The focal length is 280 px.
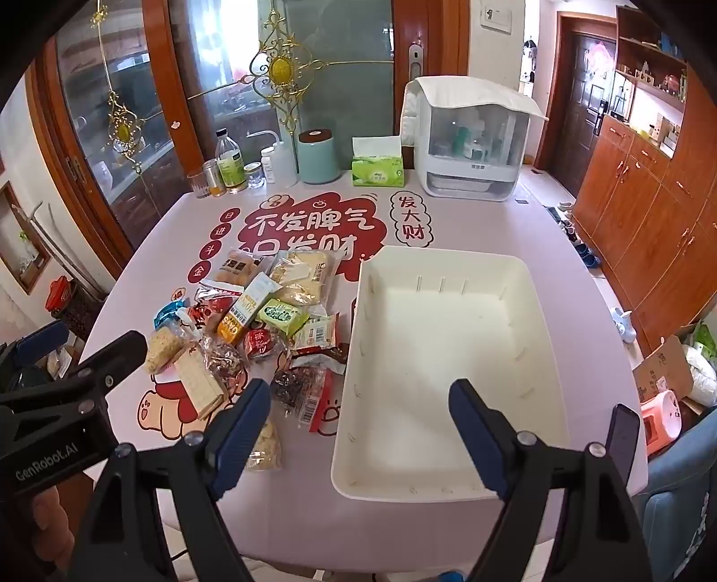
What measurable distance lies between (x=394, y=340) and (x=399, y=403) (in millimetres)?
92

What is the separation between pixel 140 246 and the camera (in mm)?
587

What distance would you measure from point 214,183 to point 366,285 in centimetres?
62.3

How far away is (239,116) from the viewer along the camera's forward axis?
590 mm

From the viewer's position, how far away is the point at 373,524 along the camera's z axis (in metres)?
0.239

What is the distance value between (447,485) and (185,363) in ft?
1.324

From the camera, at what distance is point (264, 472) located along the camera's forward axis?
27.8cm

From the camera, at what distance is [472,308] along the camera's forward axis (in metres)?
0.408

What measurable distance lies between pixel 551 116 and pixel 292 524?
3530mm

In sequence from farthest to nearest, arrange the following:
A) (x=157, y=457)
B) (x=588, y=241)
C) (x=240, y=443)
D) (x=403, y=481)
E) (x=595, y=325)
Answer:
1. (x=588, y=241)
2. (x=595, y=325)
3. (x=403, y=481)
4. (x=240, y=443)
5. (x=157, y=457)

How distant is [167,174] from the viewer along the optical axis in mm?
1379

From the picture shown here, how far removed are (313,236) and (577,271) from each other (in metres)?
0.577

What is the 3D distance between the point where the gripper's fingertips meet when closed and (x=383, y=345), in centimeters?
25.2

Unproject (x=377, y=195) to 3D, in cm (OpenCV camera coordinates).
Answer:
(4.3, -27.3, 62.2)

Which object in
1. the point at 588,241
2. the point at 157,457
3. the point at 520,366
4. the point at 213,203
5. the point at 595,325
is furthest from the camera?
the point at 588,241

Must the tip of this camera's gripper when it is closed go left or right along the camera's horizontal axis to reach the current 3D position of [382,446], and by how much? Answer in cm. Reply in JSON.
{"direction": "right", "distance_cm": 2.7}

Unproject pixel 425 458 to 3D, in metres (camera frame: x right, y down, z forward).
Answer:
(0.079, 0.178, 0.284)

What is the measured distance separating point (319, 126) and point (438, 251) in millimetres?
562

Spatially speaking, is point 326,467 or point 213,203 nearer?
point 326,467

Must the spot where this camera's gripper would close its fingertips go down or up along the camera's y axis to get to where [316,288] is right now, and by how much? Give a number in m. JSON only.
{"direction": "up", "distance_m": 0.067}

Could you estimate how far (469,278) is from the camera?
15.55 inches

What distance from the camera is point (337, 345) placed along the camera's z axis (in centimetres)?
34.7

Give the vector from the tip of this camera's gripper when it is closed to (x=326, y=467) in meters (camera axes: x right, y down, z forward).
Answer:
(-0.041, 0.152, 0.155)

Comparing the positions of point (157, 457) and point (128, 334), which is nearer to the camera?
point (157, 457)

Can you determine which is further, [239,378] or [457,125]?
[457,125]

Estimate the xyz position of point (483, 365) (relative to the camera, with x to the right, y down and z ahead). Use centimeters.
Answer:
(17.3, 7.9, 35.0)

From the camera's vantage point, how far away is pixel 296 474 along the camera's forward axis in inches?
10.97
